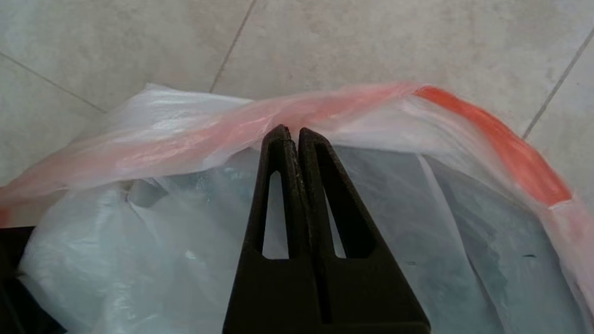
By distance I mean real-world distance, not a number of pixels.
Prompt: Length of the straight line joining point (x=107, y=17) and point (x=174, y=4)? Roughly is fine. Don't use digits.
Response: three inches

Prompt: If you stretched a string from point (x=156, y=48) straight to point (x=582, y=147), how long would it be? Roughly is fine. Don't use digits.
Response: eighteen inches

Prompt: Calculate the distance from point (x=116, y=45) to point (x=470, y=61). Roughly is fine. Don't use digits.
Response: fifteen inches

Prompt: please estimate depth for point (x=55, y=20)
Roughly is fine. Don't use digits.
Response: seventeen inches

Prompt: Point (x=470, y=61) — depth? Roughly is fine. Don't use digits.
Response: fifteen inches

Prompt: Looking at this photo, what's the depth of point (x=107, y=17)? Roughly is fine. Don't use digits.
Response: seventeen inches

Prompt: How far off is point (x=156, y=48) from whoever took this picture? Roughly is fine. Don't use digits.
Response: seventeen inches

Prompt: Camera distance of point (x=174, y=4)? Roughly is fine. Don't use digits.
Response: seventeen inches

